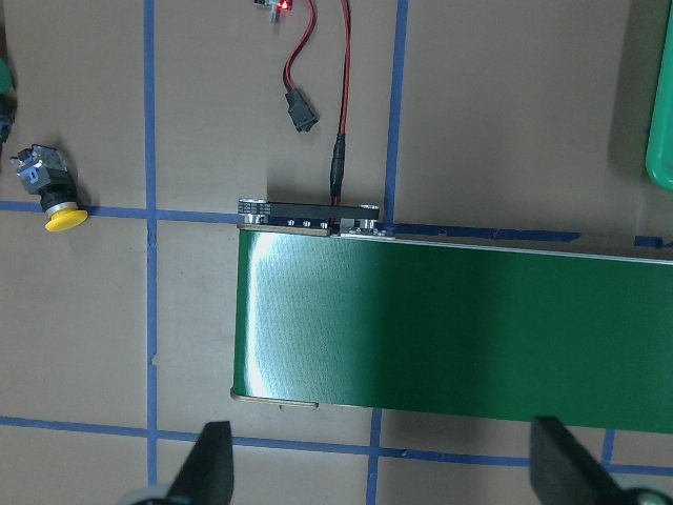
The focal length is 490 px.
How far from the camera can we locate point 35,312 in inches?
20.36

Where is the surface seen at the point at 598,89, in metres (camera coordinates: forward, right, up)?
(0.450, 0.240, 0.152)

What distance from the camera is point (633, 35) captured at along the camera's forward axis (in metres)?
0.441

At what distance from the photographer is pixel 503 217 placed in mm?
473

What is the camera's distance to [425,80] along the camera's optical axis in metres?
0.458

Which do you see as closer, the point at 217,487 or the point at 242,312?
the point at 217,487

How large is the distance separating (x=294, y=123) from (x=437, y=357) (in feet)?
0.821

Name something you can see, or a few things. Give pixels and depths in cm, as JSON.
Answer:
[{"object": "green button", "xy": [5, 79], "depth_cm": 47.0}]

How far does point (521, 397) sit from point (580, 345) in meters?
0.067

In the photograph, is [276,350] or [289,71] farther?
[289,71]

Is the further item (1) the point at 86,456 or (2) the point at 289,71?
(1) the point at 86,456

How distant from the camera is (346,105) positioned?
46.3 centimetres

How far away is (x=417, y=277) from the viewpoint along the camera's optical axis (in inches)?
16.31

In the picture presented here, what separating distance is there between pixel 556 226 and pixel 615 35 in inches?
7.09

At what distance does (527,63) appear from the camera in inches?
17.74

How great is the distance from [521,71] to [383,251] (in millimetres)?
217

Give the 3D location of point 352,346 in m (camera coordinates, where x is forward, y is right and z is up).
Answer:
(0.425, 0.012, -0.080)

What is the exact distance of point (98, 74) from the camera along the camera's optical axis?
0.475 metres
